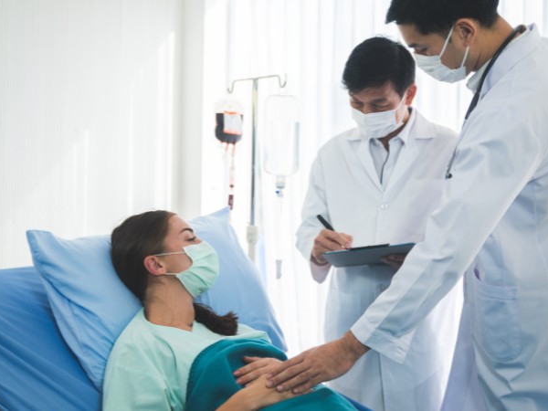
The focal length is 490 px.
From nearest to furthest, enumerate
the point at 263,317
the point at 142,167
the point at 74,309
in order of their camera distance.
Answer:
the point at 74,309 → the point at 263,317 → the point at 142,167

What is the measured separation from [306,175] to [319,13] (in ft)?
2.64

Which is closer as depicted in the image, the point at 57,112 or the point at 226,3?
the point at 57,112

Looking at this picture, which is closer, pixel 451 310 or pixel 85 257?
pixel 85 257

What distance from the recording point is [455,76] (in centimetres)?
119

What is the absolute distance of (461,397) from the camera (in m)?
1.26

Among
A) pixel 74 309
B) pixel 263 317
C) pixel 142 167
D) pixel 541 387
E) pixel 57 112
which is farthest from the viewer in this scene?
pixel 142 167

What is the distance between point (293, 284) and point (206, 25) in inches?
59.6

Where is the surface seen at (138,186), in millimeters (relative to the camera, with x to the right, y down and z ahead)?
(-719, -99, 2617)

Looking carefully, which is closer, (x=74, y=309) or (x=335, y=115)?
(x=74, y=309)

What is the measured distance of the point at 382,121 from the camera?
1562 millimetres

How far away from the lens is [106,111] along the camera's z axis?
2.43 meters

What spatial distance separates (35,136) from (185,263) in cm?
116

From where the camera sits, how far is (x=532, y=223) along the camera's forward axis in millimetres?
1036

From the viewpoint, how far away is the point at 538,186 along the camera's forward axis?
1.02 m

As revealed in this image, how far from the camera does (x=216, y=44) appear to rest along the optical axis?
283cm

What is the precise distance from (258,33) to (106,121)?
94cm

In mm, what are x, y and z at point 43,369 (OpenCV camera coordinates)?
(-520, 370, 1114)

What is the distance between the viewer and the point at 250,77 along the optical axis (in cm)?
277

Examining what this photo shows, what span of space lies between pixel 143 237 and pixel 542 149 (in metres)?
1.01

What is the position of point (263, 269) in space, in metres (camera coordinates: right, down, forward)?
(-0.05, 0.33, 2.57)

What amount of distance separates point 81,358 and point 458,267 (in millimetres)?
888

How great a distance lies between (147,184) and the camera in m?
2.67
